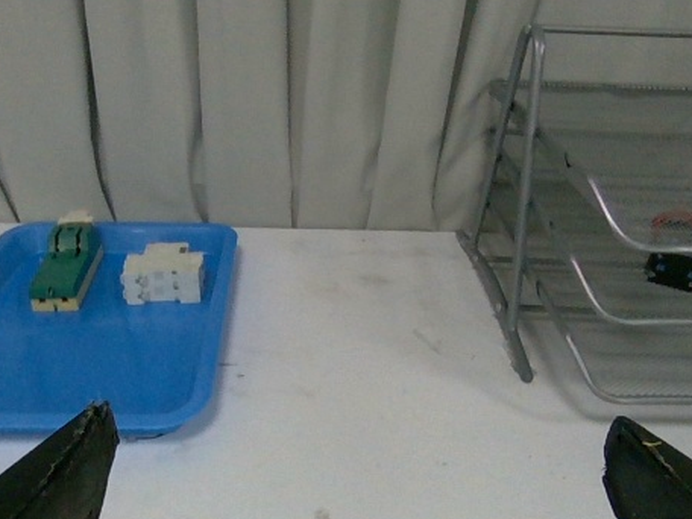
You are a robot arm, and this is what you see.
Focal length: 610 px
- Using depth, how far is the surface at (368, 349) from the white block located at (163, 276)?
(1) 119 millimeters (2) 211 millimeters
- (2)
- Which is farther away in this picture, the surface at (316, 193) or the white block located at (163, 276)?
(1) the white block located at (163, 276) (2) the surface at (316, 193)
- (2)
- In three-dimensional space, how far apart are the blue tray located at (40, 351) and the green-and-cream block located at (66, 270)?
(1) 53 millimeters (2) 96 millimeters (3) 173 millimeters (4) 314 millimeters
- (2)
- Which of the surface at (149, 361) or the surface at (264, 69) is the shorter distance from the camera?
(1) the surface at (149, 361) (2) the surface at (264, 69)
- (1)
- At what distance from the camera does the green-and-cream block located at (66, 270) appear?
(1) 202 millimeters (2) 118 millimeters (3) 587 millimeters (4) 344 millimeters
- (3)
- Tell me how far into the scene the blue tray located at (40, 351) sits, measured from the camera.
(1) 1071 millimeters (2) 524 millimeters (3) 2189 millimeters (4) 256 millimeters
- (2)
